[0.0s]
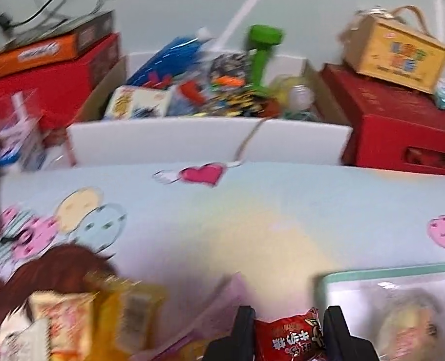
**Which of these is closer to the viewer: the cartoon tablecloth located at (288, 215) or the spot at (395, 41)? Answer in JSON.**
{"answer": "cartoon tablecloth located at (288, 215)"}

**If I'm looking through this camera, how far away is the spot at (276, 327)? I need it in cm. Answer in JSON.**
{"answer_cm": 10.5}

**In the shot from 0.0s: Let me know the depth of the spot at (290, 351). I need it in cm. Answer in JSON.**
{"answer_cm": 9.9}

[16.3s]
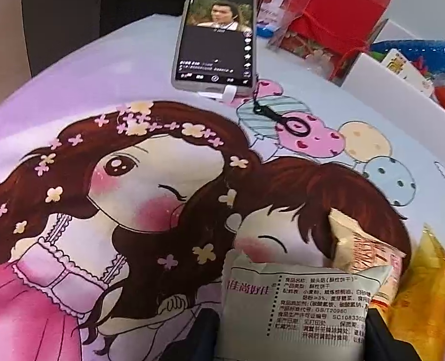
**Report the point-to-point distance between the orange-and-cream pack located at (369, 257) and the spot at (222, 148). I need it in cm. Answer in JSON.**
{"answer_cm": 12.8}

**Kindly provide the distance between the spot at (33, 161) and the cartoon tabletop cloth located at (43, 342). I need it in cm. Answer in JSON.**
{"answer_cm": 12.4}

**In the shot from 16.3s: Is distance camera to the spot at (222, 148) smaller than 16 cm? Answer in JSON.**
{"answer": false}

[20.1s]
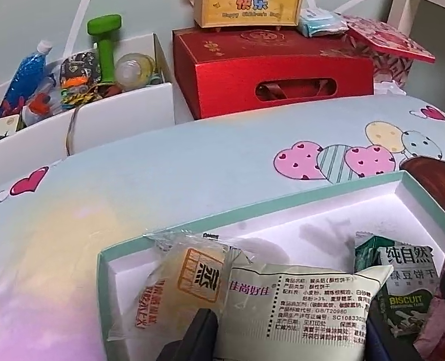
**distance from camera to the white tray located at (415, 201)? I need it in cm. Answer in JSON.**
{"answer_cm": 25.3}

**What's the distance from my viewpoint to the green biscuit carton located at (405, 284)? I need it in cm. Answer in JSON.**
{"answer_cm": 14.8}

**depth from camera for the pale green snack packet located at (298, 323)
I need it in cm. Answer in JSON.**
{"answer_cm": 9.2}

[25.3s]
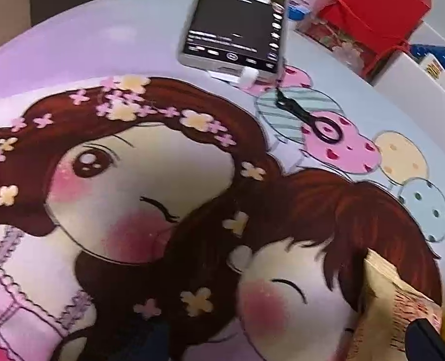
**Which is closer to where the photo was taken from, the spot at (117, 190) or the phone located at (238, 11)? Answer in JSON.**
{"answer": "spot at (117, 190)"}

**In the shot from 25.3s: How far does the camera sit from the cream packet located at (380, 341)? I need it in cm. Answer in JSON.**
{"answer_cm": 10.3}

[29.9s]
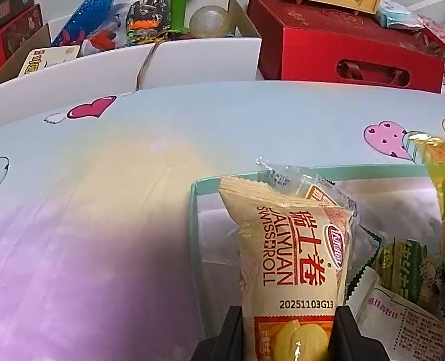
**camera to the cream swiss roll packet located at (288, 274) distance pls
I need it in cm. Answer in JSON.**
{"answer_cm": 9.9}

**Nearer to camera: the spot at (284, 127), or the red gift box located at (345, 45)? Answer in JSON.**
{"answer": "spot at (284, 127)"}

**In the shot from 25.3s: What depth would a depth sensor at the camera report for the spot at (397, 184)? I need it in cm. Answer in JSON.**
{"answer_cm": 19.7}

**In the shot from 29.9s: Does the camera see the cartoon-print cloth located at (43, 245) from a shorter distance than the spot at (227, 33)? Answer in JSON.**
{"answer": true}

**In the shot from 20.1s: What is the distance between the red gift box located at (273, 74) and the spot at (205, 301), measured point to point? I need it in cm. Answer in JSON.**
{"answer_cm": 39.1}

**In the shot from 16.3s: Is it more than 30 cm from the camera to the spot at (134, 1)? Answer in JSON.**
{"answer": true}

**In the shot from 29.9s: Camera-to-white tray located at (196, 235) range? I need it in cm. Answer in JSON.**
{"answer_cm": 19.2}

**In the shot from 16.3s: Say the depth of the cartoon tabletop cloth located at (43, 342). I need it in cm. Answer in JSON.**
{"answer_cm": 12.8}

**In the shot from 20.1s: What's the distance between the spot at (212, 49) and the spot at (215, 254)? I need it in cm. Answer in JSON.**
{"answer_cm": 39.6}

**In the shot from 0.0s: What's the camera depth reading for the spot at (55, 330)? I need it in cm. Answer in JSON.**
{"answer_cm": 18.7}

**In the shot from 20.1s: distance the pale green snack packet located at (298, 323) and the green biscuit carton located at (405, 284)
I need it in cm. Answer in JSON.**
{"answer_cm": 10.1}

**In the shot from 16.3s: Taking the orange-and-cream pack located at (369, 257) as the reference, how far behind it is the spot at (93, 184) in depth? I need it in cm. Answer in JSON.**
{"answer_cm": 3.0}

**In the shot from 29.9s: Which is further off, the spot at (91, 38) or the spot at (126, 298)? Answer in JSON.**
{"answer": "spot at (91, 38)"}

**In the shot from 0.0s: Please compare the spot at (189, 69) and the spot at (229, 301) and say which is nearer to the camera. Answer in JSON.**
{"answer": "spot at (229, 301)"}

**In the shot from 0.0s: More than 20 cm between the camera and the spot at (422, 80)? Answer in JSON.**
{"answer": true}

